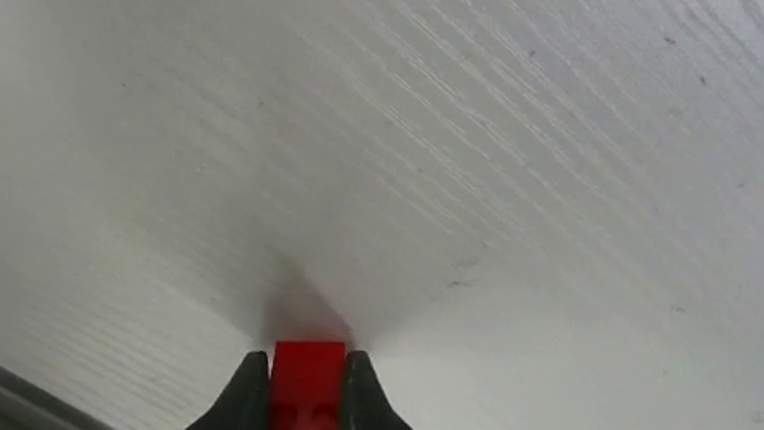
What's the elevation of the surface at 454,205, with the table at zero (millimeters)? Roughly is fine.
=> 0mm
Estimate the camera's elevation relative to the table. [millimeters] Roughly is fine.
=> 118mm
